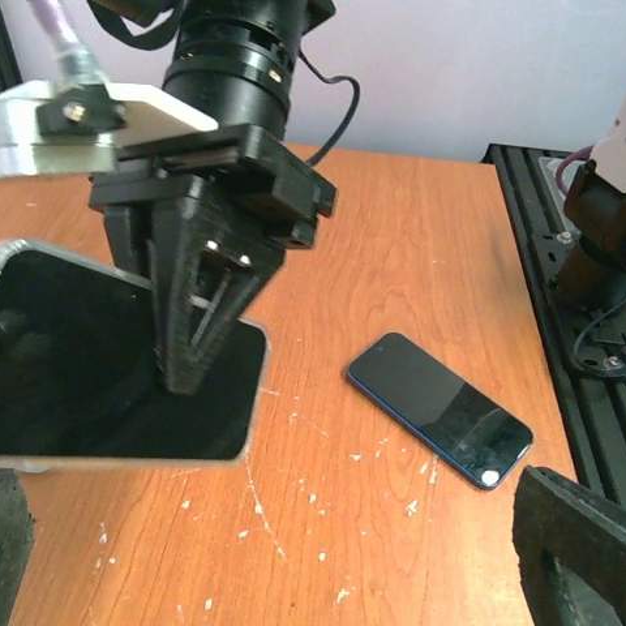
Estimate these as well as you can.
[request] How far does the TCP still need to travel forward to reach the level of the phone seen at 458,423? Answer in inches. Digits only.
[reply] 10.5
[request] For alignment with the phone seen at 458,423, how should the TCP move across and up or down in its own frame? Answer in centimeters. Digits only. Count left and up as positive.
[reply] -15.4, -17.9
